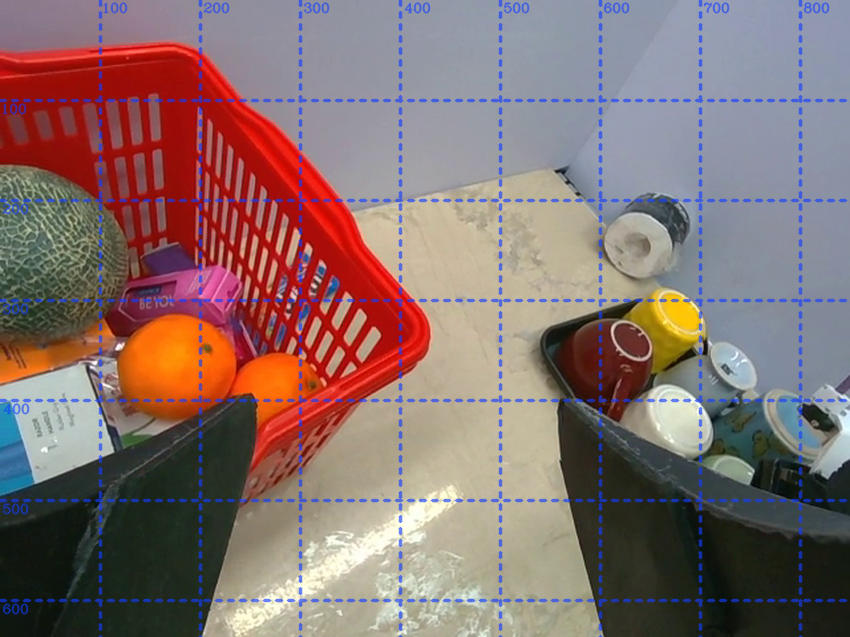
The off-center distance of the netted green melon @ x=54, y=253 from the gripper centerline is 22.6 cm left.
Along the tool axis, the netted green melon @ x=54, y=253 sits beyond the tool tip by 16.5 cm.
